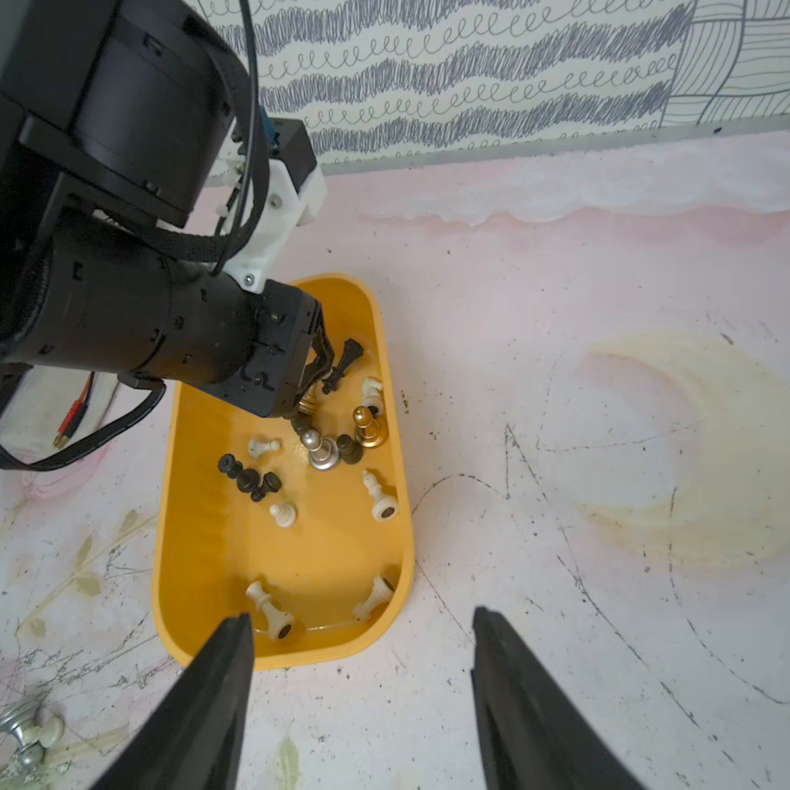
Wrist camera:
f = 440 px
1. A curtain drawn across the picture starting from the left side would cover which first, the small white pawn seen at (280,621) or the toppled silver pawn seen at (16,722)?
the toppled silver pawn
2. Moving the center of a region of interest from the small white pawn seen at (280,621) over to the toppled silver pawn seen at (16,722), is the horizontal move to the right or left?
left
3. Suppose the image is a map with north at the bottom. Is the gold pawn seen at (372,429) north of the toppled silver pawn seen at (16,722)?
no
